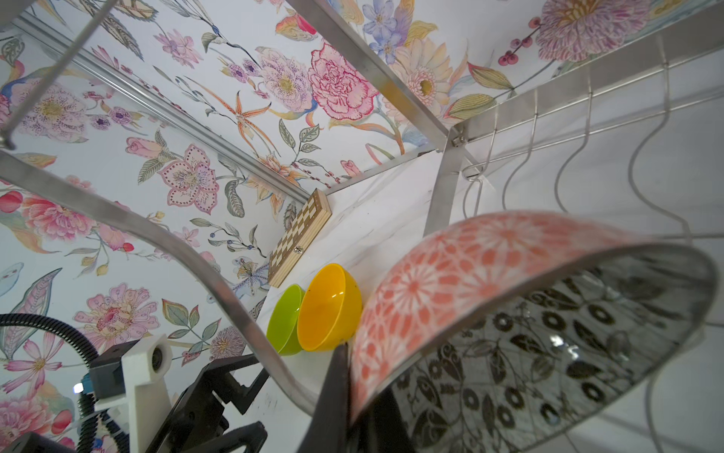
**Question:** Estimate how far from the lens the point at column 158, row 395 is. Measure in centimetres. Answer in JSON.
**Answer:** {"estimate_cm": 23.4}

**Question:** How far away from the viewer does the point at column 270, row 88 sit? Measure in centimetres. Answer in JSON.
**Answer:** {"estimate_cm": 49.8}

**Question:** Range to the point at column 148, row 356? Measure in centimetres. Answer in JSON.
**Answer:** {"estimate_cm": 21.5}

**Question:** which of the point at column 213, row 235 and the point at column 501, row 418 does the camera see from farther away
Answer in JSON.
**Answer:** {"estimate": "point at column 213, row 235"}

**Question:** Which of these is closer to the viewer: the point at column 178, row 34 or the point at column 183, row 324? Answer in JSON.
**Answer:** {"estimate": "point at column 178, row 34"}

